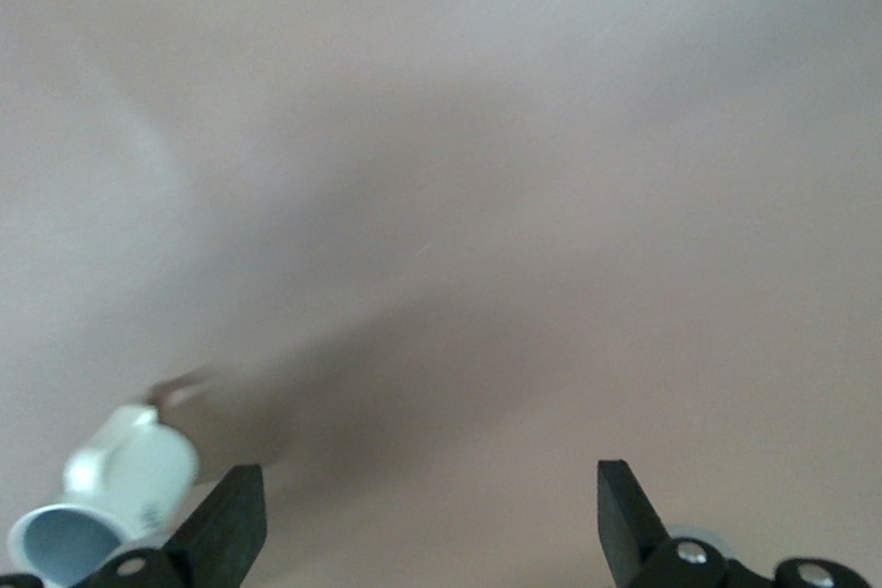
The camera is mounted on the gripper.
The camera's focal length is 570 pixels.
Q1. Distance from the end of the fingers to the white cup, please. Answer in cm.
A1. 35.2 centimeters away.

